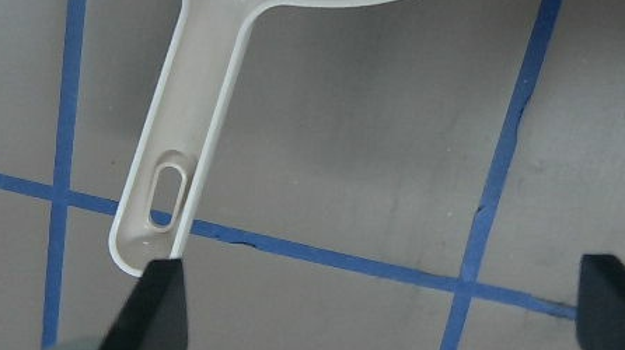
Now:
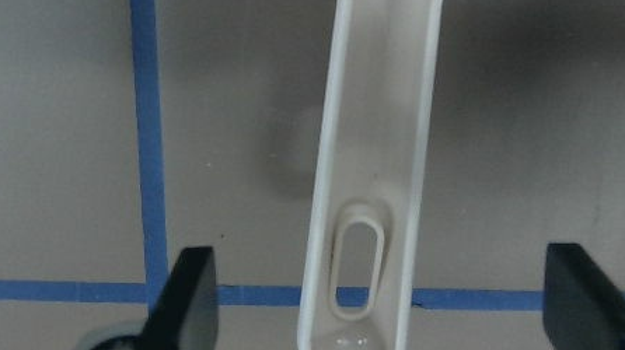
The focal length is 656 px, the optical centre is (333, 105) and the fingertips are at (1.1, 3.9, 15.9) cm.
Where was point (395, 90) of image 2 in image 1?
[207, 84]
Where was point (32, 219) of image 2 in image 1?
out of view
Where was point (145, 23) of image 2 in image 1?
out of view
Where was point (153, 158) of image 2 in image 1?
[71, 95]
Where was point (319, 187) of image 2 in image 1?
[143, 135]
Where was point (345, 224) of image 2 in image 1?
[161, 166]
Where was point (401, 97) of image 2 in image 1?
[210, 89]
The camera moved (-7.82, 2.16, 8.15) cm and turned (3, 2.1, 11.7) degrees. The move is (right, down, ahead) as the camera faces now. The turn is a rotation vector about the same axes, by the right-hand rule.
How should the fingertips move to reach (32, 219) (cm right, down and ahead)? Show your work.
Same point in image 1: out of view, so can't triangulate
Depth ≈ 27.7 cm
Right of the camera = (x − centre x) × depth ÷ focal length = (32 − 333) × 27.7 ÷ 656 = -12.7 cm
Down from the camera = (y − centre y) × depth ÷ focal length = (219 − 105) × 27.7 ÷ 656 = 4.8 cm
From the fingertips = (right, down, depth) − fingertips = (-12.7, 4.8, 27.7) − (1.1, 3.9, 15.9) = (-13.8, 0.9, 11.8) cm
Between the fingers? no
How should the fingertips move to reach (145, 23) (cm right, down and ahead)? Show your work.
Same point in image 1: out of view, so can't triangulate
Depth ≈ 25.8 cm
Right of the camera = (x − centre x) × depth ÷ focal length = (145 − 333) × 25.8 ÷ 656 = -7.4 cm
Down from the camera = (y − centre y) × depth ÷ focal length = (23 − 105) × 25.8 ÷ 656 = -3.2 cm
From the fingertips = (right, down, depth) − fingertips = (-7.4, -3.2, 25.8) − (1.1, 3.9, 15.9) = (-8.5, -7.1, 9.9) cm
Between the fingers? no
